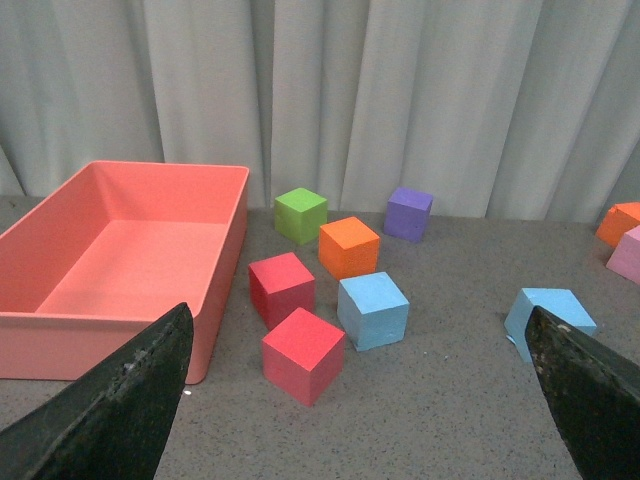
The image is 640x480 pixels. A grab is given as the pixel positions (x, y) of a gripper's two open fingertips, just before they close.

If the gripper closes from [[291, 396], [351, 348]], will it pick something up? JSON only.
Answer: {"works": true}

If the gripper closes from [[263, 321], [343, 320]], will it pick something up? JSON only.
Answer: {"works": false, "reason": "slips"}

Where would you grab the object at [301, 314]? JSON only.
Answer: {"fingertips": [[259, 357], [347, 358]]}

